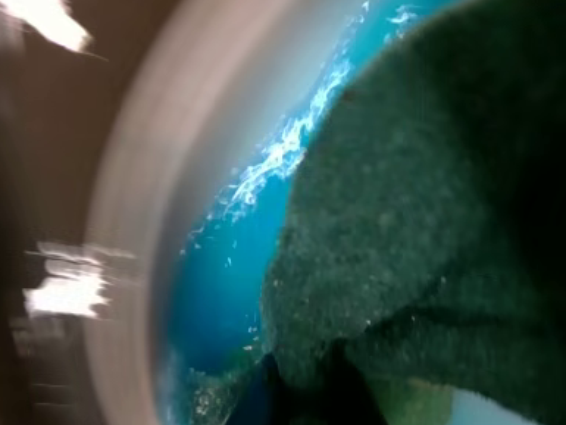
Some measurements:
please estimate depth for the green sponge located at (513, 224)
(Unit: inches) about 3.9 in
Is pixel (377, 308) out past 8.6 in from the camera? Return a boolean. false
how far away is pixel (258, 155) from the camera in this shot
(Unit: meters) about 0.093 m
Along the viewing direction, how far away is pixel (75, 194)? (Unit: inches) about 4.0 in
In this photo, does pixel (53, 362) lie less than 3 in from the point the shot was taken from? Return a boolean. false
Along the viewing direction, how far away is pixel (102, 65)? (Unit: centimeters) about 9.1 cm
